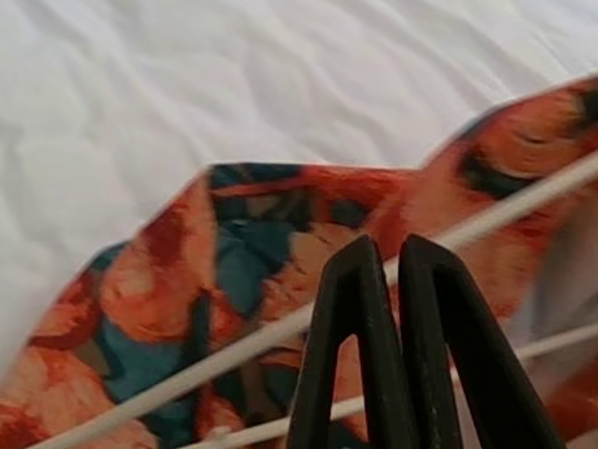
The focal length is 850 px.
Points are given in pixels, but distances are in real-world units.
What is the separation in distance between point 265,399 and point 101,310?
90 mm

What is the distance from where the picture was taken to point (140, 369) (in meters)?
0.401

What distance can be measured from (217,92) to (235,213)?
0.389ft

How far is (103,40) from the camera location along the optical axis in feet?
1.783

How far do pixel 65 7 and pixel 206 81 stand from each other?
0.099m

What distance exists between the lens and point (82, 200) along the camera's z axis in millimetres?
454

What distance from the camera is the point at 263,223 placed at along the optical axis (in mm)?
469

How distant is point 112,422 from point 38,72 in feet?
0.769

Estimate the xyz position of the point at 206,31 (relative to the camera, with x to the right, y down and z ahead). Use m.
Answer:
(-0.062, -0.130, 0.588)

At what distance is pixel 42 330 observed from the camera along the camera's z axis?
1.302ft

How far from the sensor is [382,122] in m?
0.604

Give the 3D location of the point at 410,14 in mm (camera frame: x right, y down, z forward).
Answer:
(90, -168, 696)

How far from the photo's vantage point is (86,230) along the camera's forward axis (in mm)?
444

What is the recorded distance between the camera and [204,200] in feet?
1.519

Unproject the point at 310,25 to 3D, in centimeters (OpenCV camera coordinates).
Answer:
(0.9, -14.6, 63.7)

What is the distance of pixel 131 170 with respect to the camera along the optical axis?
48.2 cm

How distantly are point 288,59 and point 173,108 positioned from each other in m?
0.112
